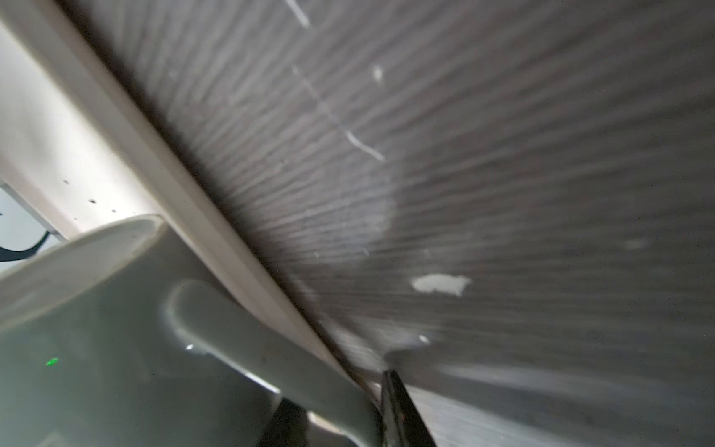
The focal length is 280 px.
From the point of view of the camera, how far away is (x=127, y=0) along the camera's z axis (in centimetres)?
5.4

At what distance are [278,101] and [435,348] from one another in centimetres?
6.6

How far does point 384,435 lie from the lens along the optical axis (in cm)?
8.3

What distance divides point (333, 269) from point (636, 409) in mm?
65

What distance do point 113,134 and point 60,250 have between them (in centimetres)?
4.6

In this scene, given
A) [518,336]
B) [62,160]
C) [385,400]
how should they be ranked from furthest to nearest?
[62,160], [385,400], [518,336]

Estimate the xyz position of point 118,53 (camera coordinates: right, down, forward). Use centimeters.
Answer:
(-5.8, -3.8, 6.6)

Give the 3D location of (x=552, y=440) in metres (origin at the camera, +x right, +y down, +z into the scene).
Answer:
(0.049, 0.050, 0.072)

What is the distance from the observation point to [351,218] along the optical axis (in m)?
0.060

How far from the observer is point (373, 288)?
73 mm

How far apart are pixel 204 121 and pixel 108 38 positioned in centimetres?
2.9

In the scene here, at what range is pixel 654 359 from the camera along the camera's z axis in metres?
0.045

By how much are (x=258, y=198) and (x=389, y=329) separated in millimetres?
50

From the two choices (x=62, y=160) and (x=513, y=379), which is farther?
(x=62, y=160)

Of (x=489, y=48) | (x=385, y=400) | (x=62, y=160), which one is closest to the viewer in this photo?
(x=489, y=48)

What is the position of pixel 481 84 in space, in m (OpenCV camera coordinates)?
(0.015, -0.016, 0.035)

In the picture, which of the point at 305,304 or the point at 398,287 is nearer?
the point at 398,287

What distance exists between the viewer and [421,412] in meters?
0.105

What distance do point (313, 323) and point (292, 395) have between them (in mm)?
36

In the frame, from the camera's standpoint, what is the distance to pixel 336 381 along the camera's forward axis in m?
0.078

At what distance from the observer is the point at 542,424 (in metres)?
0.070

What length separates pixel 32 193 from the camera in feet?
0.764

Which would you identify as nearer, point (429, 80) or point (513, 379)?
point (429, 80)
